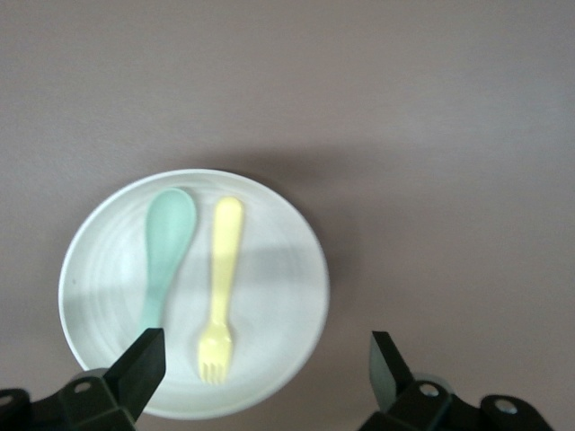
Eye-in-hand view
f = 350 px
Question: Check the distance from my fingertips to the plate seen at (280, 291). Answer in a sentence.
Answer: The fingertips are 13.7 centimeters from the plate.

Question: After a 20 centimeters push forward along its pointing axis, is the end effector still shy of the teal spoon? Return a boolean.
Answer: false

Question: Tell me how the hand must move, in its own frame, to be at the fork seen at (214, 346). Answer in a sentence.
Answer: Go 5.3 centimeters to the left, 5.4 centimeters down and 11.9 centimeters forward.

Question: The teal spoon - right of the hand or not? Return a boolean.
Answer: false

